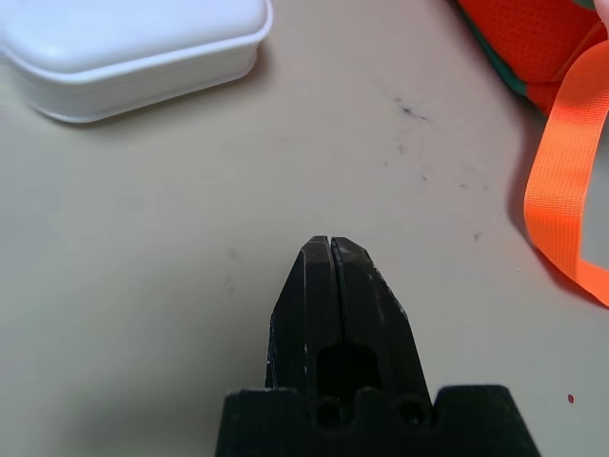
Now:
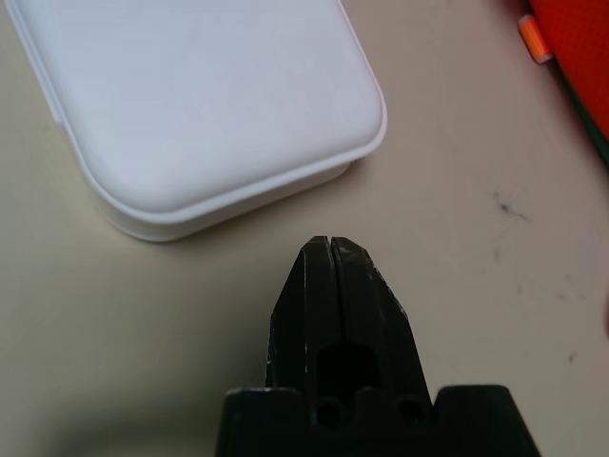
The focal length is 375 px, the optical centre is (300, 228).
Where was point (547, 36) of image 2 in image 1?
out of view
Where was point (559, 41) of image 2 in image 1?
out of view
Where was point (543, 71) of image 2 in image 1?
out of view
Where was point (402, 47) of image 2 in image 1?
out of view
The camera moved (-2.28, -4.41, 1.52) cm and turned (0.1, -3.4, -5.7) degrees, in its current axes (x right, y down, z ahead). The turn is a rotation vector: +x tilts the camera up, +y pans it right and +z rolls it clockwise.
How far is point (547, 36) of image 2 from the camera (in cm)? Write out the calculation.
In image 1: out of view, so can't triangulate
Estimated depth ≈ 18.5 cm
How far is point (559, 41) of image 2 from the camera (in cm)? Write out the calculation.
In image 1: out of view, so can't triangulate
Estimated depth ≈ 18.1 cm
